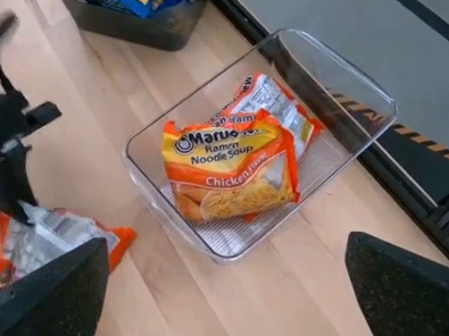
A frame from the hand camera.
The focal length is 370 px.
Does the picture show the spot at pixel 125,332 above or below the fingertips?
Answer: Below.
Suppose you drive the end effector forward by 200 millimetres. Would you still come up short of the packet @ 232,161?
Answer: Yes.
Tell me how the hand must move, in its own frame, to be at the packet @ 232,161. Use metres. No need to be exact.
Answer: Right 0.03 metres, down 0.04 metres and forward 0.26 metres.
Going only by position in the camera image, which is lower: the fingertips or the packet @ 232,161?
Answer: The fingertips.
